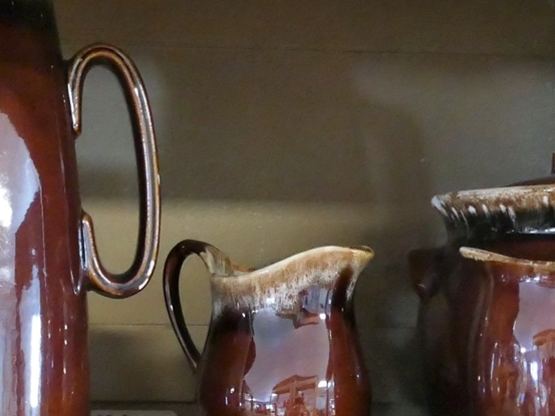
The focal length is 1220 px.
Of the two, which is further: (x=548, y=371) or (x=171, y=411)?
(x=171, y=411)

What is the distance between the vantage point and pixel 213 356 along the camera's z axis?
69cm

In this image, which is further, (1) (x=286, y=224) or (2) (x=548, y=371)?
(1) (x=286, y=224)

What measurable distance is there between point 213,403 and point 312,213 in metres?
0.26

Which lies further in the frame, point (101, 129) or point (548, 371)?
point (101, 129)

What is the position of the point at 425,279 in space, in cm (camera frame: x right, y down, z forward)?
(9, 5, 82)

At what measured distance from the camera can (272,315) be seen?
67cm

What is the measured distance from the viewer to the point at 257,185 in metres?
0.90

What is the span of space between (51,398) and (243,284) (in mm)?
130

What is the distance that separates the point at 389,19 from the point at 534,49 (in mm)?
115

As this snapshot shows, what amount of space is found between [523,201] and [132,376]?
0.99 feet

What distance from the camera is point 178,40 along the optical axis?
891 millimetres

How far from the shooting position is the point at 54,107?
2.10 feet

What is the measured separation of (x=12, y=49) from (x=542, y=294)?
29 centimetres

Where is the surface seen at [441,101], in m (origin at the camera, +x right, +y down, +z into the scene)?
(0.12, -0.08, 0.95)

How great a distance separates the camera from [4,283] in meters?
0.59

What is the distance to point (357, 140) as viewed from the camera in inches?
36.4

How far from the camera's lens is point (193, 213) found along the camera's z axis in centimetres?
88

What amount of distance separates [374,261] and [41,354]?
366mm

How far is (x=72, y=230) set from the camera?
2.09 ft

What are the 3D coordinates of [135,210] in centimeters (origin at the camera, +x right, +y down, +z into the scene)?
(-10, 0, 87)
